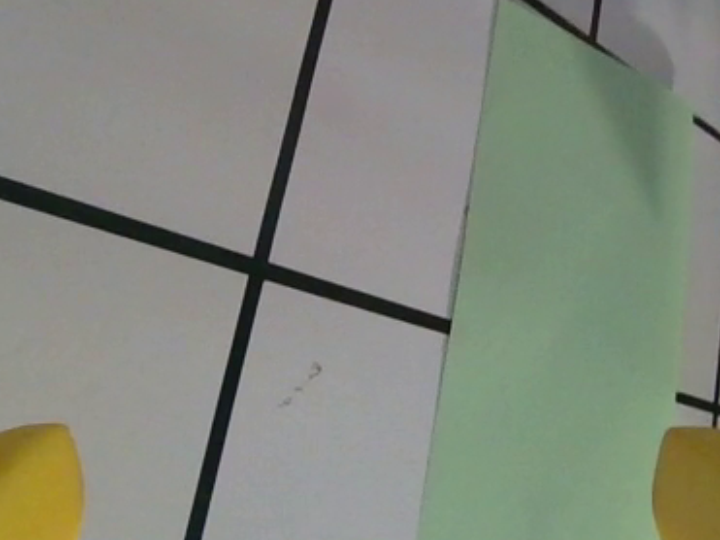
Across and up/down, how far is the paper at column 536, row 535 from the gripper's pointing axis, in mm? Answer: It's 49 mm to the right and 109 mm down in the gripper's frame.
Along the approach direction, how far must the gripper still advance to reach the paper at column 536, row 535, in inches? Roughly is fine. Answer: 3 in forward.
